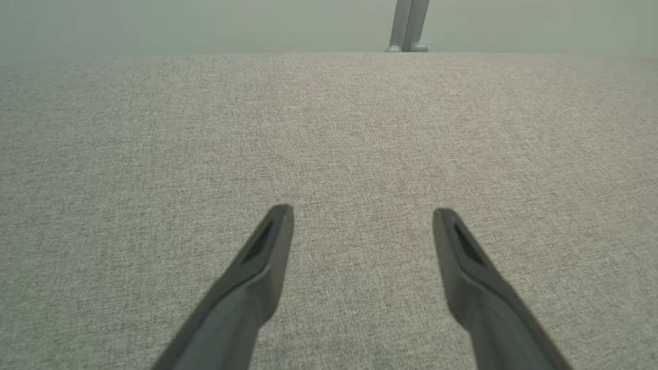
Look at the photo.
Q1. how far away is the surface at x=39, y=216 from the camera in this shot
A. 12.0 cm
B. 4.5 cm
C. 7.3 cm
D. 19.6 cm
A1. D

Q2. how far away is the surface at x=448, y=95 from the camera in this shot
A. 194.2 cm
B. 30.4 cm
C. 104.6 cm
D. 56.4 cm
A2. B

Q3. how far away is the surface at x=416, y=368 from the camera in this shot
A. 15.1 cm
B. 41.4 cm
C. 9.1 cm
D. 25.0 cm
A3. A

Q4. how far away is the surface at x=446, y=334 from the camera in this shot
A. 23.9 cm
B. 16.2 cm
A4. B

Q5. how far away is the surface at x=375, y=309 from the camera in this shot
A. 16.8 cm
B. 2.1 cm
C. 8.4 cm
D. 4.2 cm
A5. A

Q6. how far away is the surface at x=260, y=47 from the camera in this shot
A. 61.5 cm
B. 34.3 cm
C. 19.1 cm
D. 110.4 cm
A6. A

